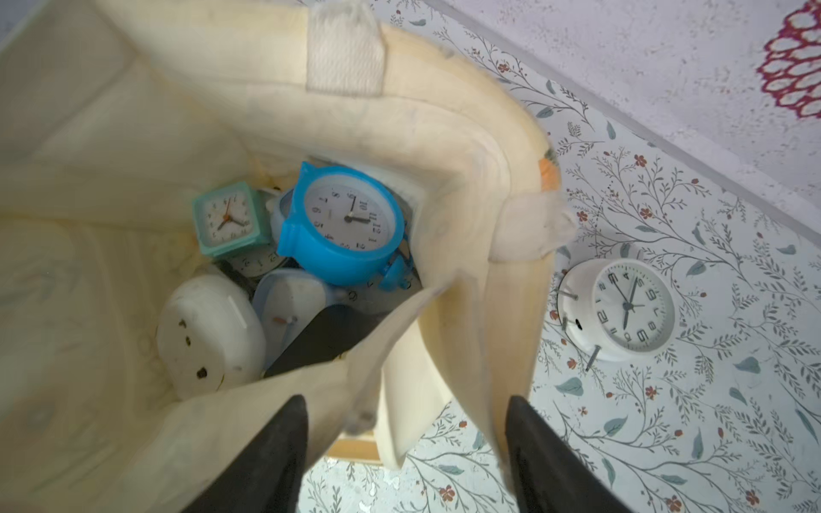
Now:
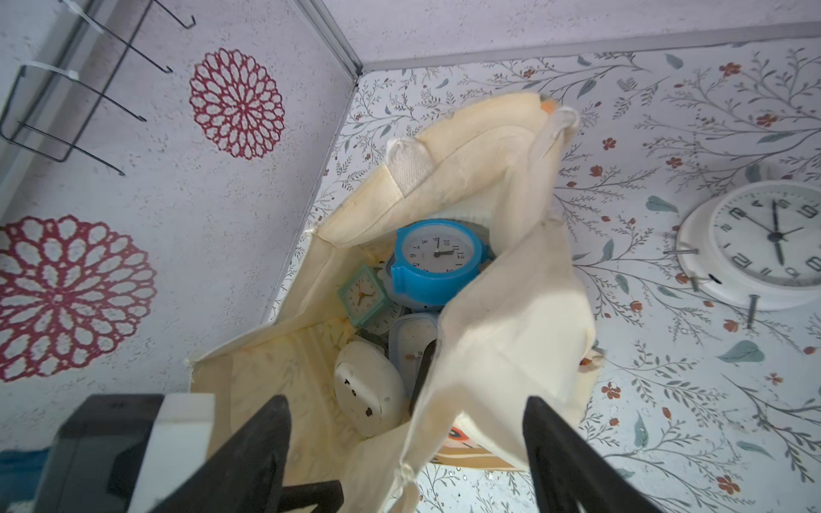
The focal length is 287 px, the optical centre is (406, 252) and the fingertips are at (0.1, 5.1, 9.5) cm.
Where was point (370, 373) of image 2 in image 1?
[223, 324]
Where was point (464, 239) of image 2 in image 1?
[385, 211]
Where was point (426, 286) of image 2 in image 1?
[325, 260]
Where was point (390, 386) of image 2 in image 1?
[248, 349]
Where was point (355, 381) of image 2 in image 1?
[196, 327]
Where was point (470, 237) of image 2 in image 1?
[394, 212]
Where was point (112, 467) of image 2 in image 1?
out of view
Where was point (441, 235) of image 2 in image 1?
[359, 194]
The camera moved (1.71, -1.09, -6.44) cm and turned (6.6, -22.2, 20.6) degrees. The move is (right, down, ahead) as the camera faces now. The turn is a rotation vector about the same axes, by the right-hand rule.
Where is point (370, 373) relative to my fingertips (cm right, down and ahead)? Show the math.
Match in image 1: (223, 324)
Lens distortion: small, but non-square pixels can throw off triangulation
Depth ≈ 34.0 cm
Right of the camera ≈ -4.4 cm
Down from the camera ≈ 13.4 cm
Offset = (right, down, depth) - fingertips = (-4.4, 13.4, 34.0) - (0.1, 5.1, 9.5) = (-4.5, 8.3, 24.5) cm
Would closing now pinch that exact spot? no
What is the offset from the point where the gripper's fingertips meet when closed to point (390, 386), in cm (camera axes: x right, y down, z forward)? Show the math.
Match in image 1: (248, 349)
Lens distortion: small, but non-square pixels can throw off triangulation
Depth ≈ 33.4 cm
Right of the camera ≈ -1.9 cm
Down from the camera ≈ 14.6 cm
Offset = (right, down, depth) - fingertips = (-1.9, 14.6, 33.4) - (0.1, 5.1, 9.5) = (-2.0, 9.5, 23.9) cm
Would closing now pinch that exact spot? no
